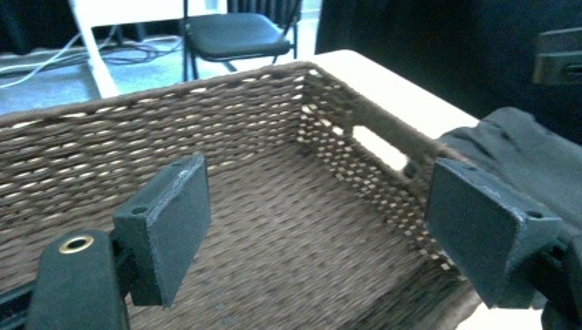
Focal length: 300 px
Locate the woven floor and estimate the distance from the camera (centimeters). <295, 227>, 30.4 cm
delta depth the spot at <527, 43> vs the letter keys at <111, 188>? I can't see the letter keys here.
